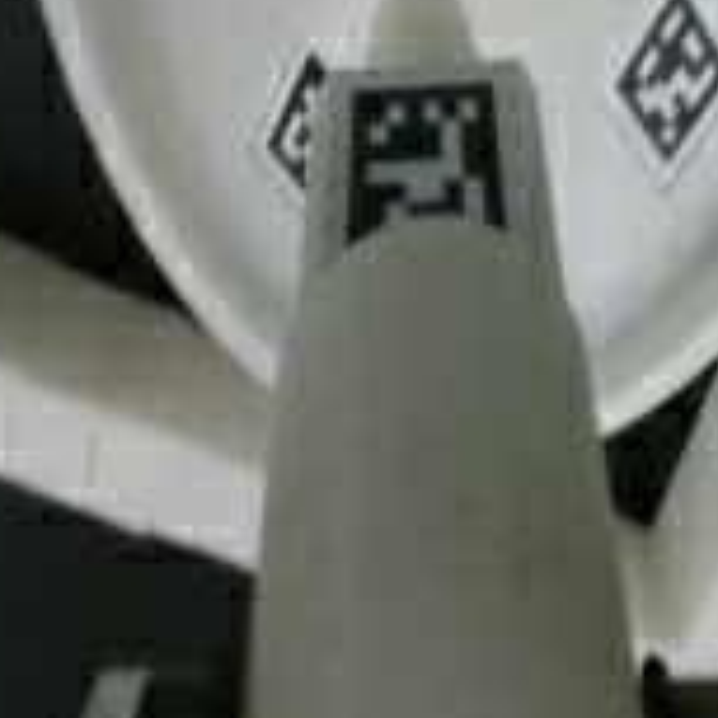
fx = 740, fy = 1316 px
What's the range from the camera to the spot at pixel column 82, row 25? 178mm
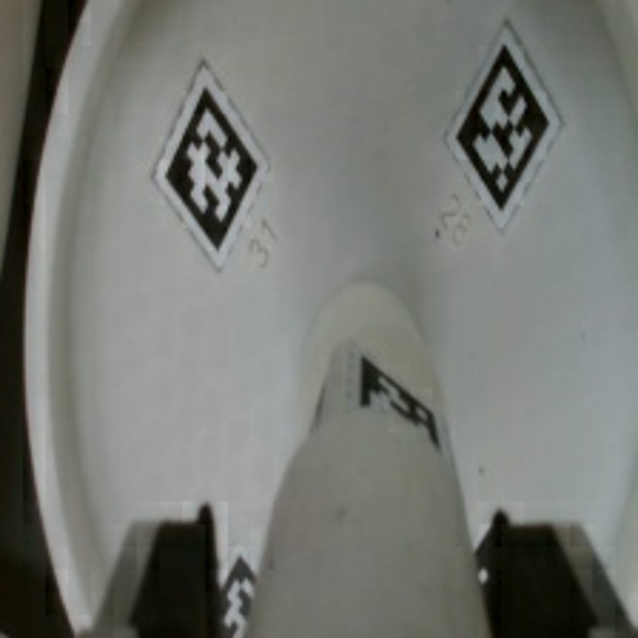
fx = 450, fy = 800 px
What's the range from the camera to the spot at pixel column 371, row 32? 131mm
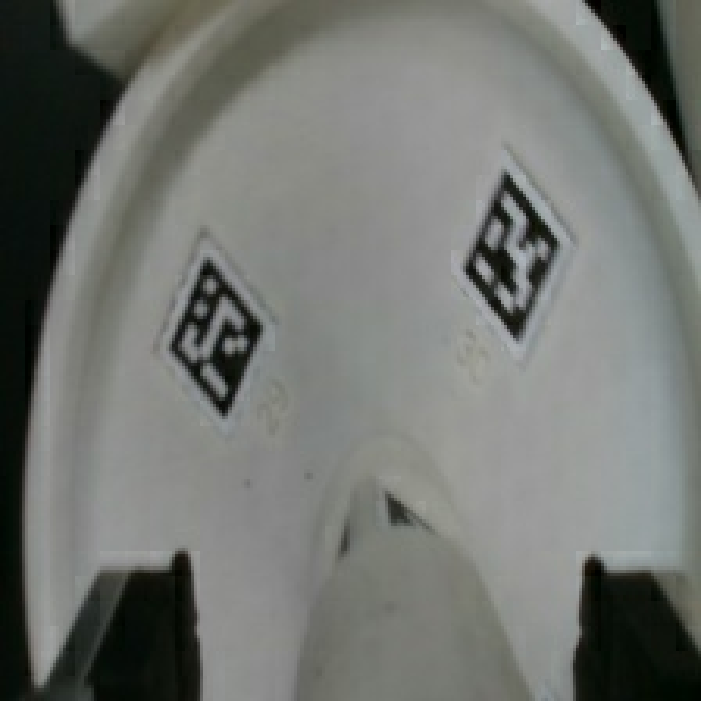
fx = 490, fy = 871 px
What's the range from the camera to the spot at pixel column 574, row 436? 146mm
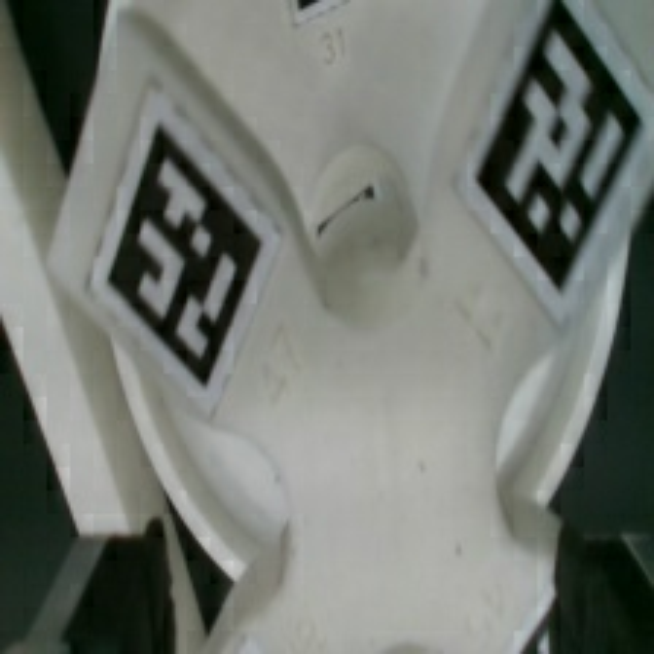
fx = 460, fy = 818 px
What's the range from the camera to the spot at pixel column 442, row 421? 84mm
